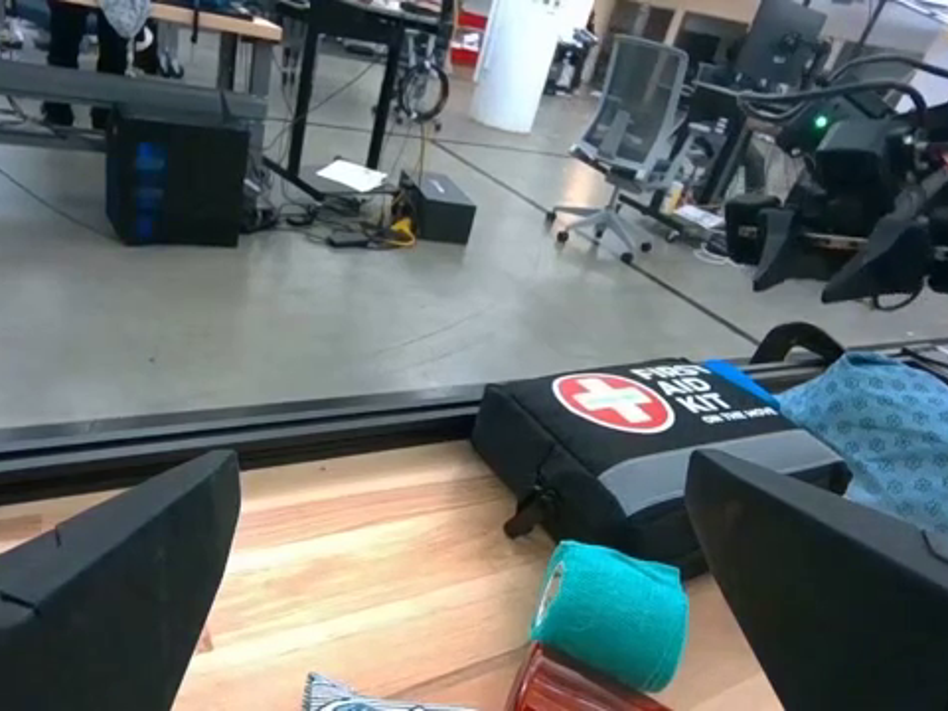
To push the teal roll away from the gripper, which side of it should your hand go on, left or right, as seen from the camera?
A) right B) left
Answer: B
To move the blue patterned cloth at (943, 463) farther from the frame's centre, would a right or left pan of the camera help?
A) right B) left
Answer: B
